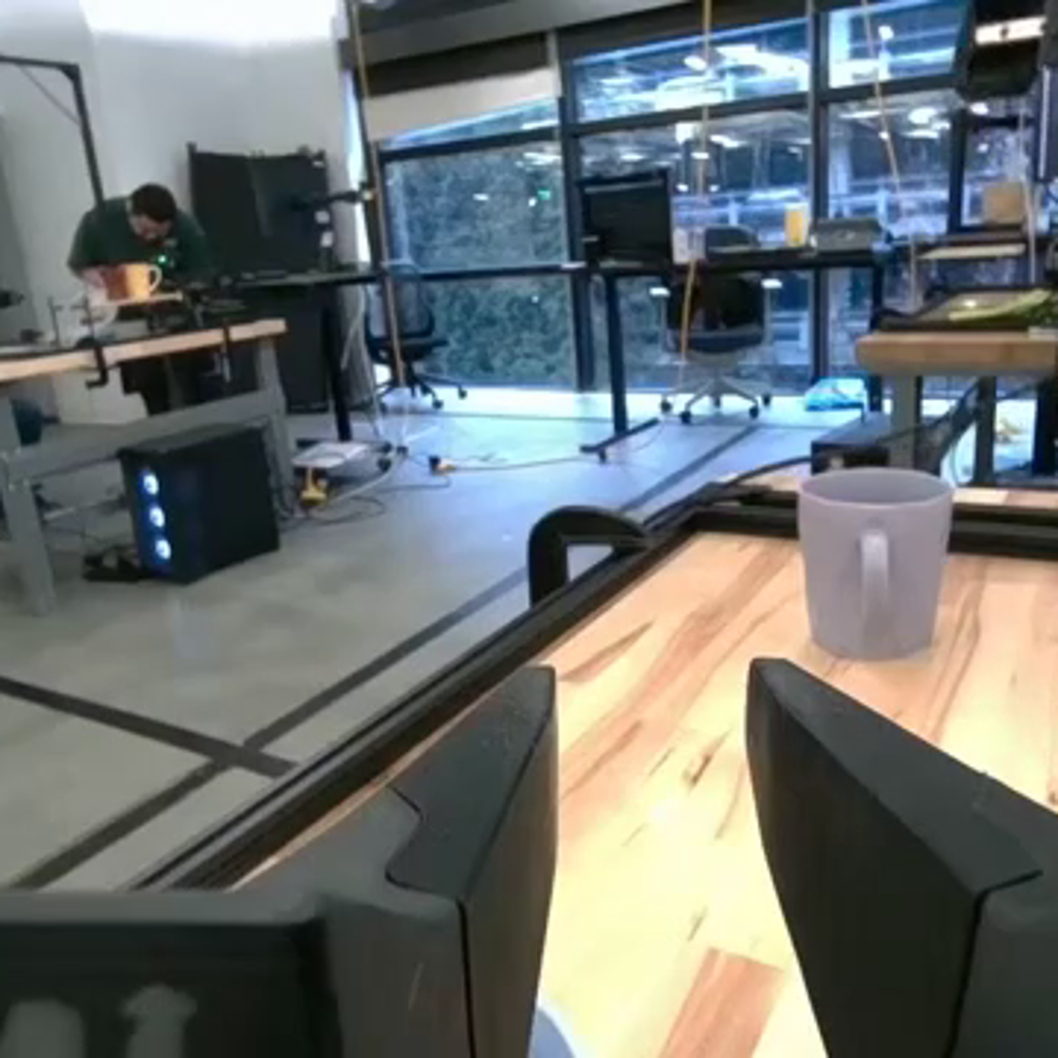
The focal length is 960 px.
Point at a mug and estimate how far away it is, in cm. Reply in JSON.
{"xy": [874, 512], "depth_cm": 54.7}
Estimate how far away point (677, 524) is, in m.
0.815
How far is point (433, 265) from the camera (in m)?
5.542
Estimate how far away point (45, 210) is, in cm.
487.0
